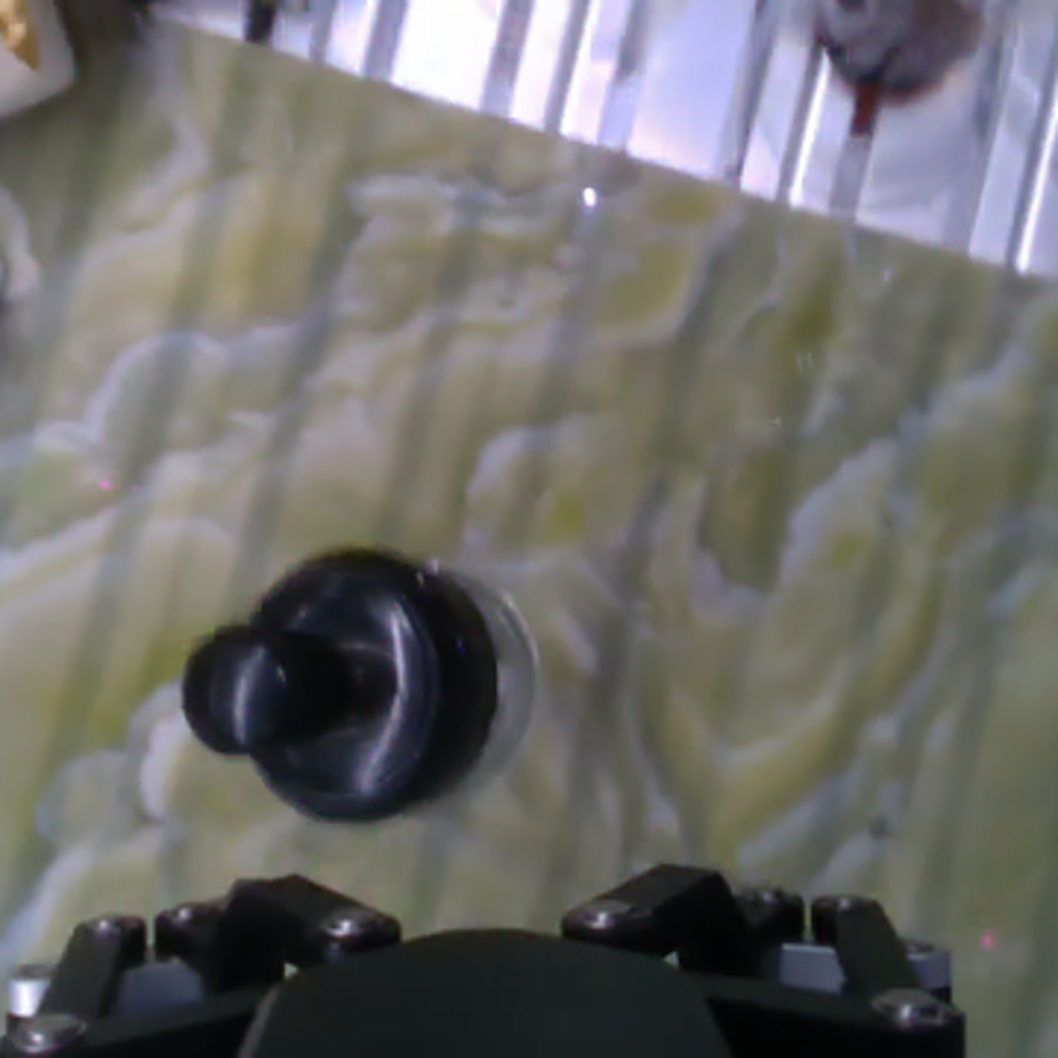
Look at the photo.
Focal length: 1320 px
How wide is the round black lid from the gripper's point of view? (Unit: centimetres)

Approximately 6.2 cm.

